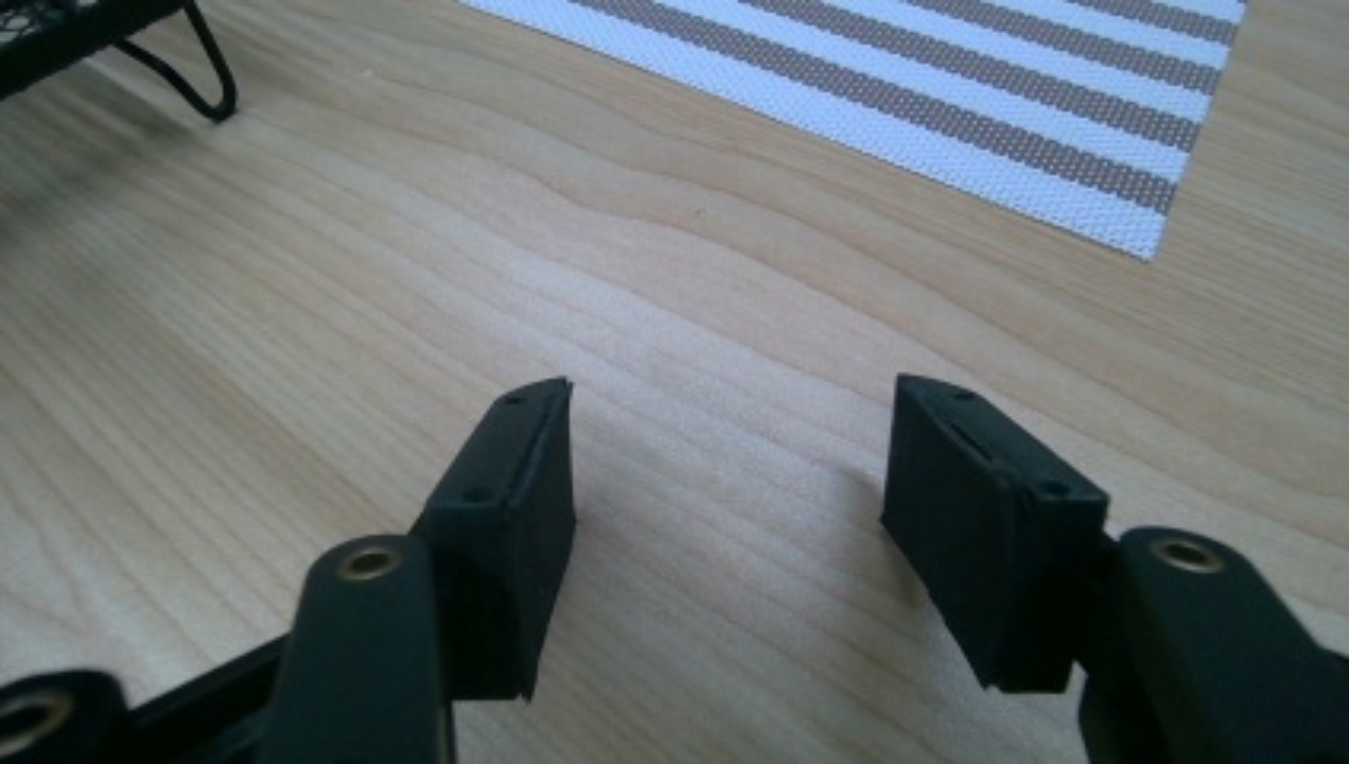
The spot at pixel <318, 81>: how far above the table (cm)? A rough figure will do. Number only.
0
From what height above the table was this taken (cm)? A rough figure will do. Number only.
11
